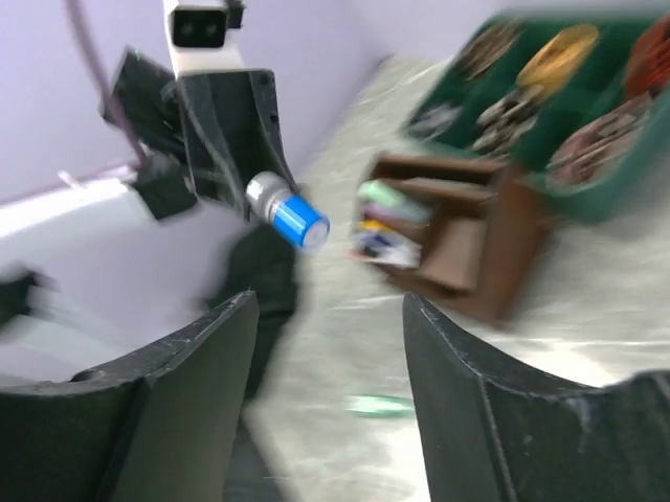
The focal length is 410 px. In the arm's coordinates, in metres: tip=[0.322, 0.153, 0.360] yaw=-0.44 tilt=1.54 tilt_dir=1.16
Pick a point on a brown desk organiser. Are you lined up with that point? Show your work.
Brown desk organiser: at (487, 230)
Spot straight below the gripper: (572, 457)
Offset right in the image ≈ 0.006 m (measured in the arm's xy plane; from this camera angle, the point appears left of the landing spot)
Offset up in the image ≈ 0.182 m
Image right, in the arm's axes = (cos(yaw), sin(yaw)) = (cos(-0.44), sin(-0.44)) = (0.905, -0.426)
Image up, in the arm's axes = (-sin(yaw), cos(yaw)) = (0.426, 0.905)
Move = offset right × image right + offset up × image up = 0.006 × (0.905, -0.426) + 0.182 × (0.426, 0.905) = (0.083, 0.162) m
New position = tip + move = (0.322, 0.153) + (0.083, 0.162) = (0.405, 0.315) m
Length of the move = √(0.083² + 0.162²) = 0.182 m
Lined up (within 0.02 m)? 0.182 ≥ 0.02, so no
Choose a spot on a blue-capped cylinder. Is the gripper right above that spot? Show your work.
Blue-capped cylinder: at (285, 209)
Spot straight below the gripper: (572, 457)
Offset right in the image ≈ -0.077 m
Offset up in the image ≈ 0.117 m
Image right, in the arm's axes = (cos(yaw), sin(yaw)) = (cos(-0.44), sin(-0.44)) = (0.905, -0.426)
Image up, in the arm's axes = (-sin(yaw), cos(yaw)) = (0.426, 0.905)
Move = offset right × image right + offset up × image up = -0.077 × (0.905, -0.426) + 0.117 × (0.426, 0.905) = (-0.020, 0.139) m
New position = tip + move = (0.322, 0.153) + (-0.020, 0.139) = (0.302, 0.292) m
Length of the move = √((-0.020)² + 0.139²) = 0.140 m
Lined up (within 0.02 m)? 0.140 ≥ 0.02, so no
